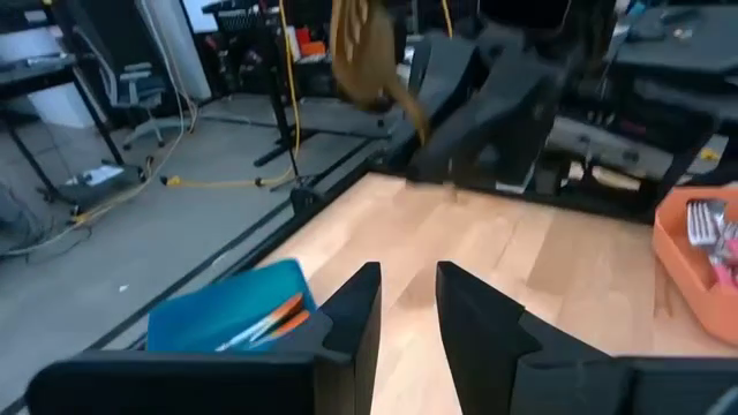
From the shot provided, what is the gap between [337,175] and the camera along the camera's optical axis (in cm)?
276.7

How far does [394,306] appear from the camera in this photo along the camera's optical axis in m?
0.495

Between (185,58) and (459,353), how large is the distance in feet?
18.057

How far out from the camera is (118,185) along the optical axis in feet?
10.281

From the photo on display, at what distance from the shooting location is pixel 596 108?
167mm

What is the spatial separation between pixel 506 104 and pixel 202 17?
530.5 centimetres

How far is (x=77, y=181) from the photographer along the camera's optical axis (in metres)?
3.038

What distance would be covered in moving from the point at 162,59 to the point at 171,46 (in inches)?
18.09

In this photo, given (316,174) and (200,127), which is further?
(200,127)

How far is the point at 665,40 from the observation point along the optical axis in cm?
86.3

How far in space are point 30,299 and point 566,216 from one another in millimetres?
2622

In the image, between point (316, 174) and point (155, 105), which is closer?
point (316, 174)

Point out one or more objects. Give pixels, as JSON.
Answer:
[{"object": "gold fork", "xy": [367, 57]}]

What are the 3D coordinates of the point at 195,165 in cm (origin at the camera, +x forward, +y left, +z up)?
(328.8, 156.7, 40.7)

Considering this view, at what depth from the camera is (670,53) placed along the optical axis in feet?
2.616

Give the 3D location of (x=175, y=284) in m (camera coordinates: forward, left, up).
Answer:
(1.960, 1.039, -0.385)

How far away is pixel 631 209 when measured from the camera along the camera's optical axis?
57.1 cm

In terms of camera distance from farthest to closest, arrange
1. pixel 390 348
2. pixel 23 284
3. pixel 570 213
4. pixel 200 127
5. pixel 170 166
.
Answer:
pixel 200 127
pixel 170 166
pixel 23 284
pixel 570 213
pixel 390 348
